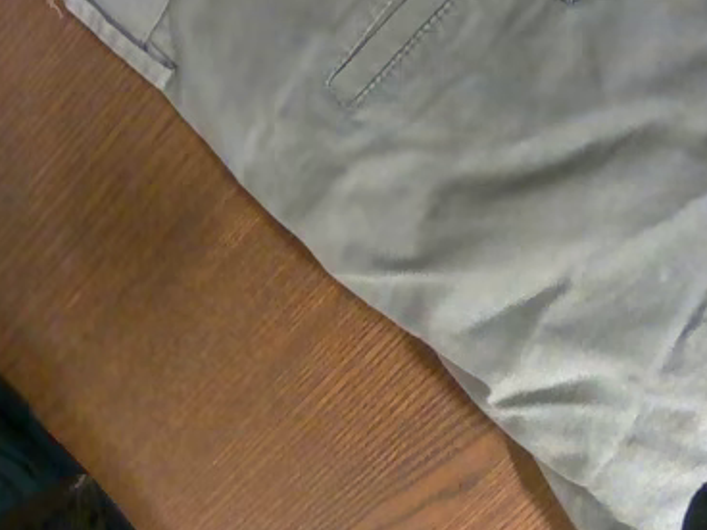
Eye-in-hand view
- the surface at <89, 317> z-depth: 262 mm.
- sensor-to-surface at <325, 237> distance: 230 mm.
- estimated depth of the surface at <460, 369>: 225 mm.
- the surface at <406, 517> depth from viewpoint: 249 mm.
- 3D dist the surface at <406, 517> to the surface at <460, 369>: 71 mm.
